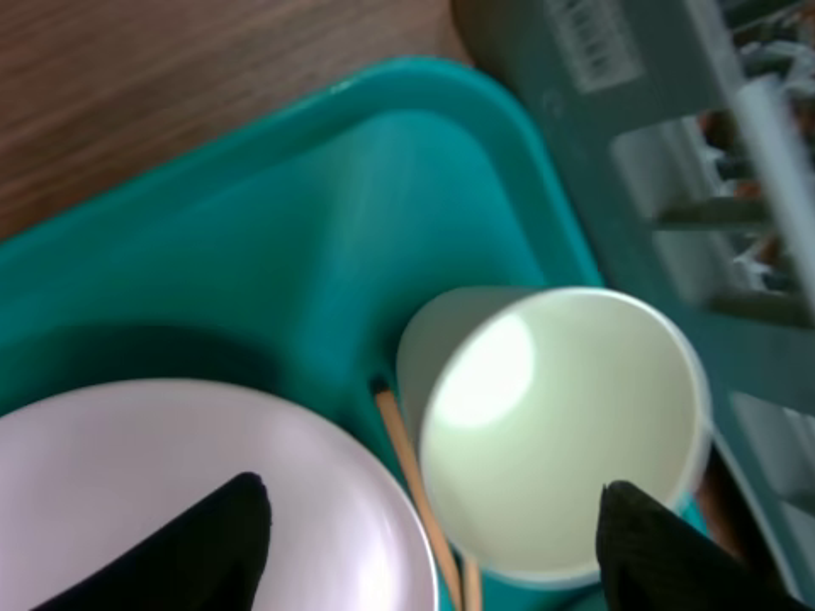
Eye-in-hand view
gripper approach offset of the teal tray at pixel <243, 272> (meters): 0.106
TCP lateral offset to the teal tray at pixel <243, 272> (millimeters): left 66
